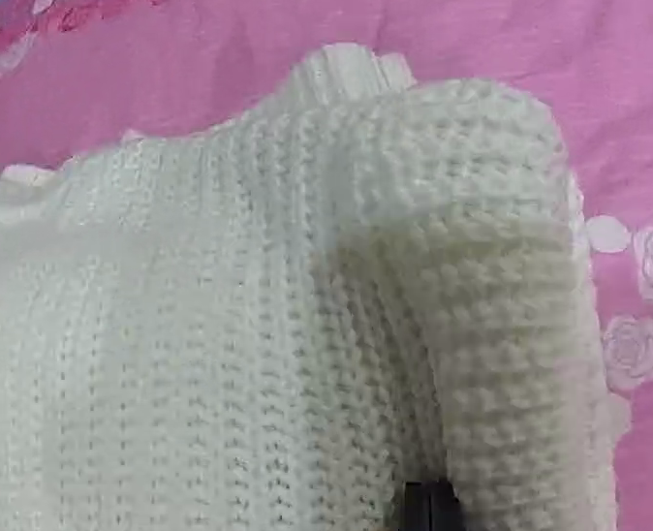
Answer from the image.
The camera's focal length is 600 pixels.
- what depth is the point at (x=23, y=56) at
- about 0.311 m
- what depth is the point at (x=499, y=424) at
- about 0.096 m
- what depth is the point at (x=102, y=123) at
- about 0.249 m
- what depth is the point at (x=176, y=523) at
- about 0.112 m
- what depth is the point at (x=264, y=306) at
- about 0.126 m
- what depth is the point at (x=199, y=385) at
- about 0.122 m
